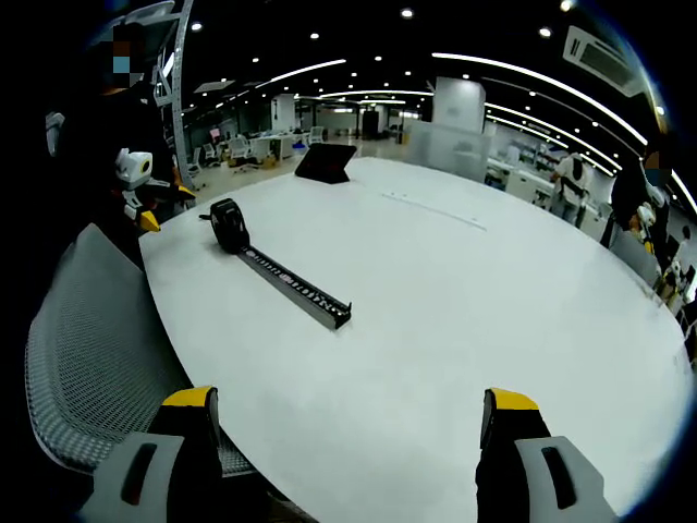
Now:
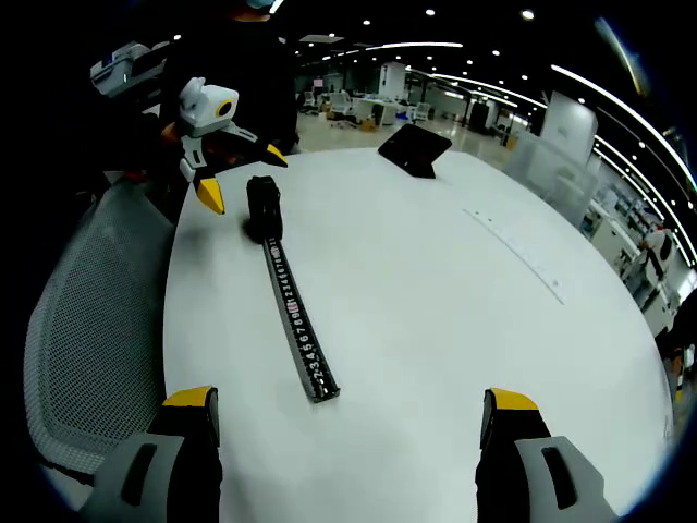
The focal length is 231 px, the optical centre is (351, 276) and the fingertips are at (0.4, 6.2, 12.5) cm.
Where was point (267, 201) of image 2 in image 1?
[232, 215]
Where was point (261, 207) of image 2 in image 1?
[232, 221]
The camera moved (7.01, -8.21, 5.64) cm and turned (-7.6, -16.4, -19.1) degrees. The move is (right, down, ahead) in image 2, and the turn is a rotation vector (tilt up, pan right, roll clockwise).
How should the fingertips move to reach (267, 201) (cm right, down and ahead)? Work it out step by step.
Same point in image 1: (232, 215)
Lens distortion: too large to triangulate
Depth: about 29.7 cm
Right of the camera: about -11.8 cm
Down from the camera: about -10.6 cm
Offset = (right, down, depth) - fingertips = (-11.8, -10.6, 29.7) - (0.4, 6.2, 12.5) = (-12.2, -16.8, 17.2) cm
Between the fingers? no
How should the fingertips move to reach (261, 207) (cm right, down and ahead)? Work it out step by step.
Same point in image 1: (232, 221)
Lens distortion: too large to triangulate
Depth: about 29.8 cm
Right of the camera: about -12.6 cm
Down from the camera: about -9.7 cm
Offset = (right, down, depth) - fingertips = (-12.6, -9.7, 29.8) - (0.4, 6.2, 12.5) = (-13.0, -15.9, 17.3) cm
Between the fingers? no
